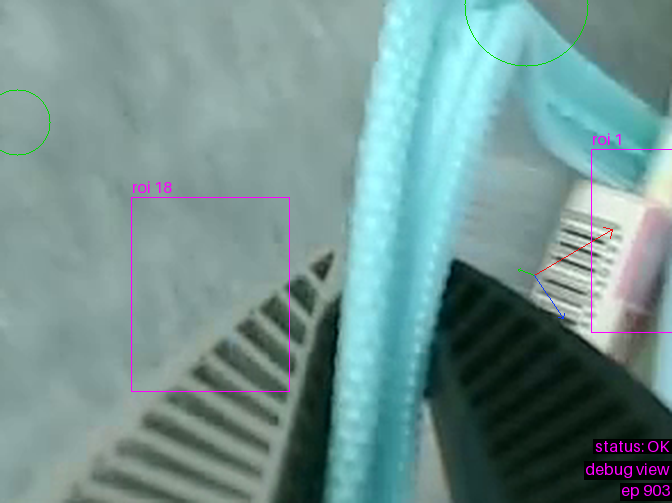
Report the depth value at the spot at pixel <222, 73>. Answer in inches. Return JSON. {"result_in": 6.5}
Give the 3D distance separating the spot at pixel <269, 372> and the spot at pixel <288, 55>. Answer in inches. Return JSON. {"result_in": 2.8}
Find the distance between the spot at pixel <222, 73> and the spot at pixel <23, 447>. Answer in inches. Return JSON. {"result_in": 2.6}
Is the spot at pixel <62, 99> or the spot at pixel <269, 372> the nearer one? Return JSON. {"result": "spot at pixel <269, 372>"}
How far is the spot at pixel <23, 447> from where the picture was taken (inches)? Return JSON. {"result_in": 6.9}
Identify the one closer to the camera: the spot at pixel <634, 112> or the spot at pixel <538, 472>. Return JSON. {"result": "spot at pixel <538, 472>"}
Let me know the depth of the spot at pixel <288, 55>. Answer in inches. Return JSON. {"result_in": 6.5}
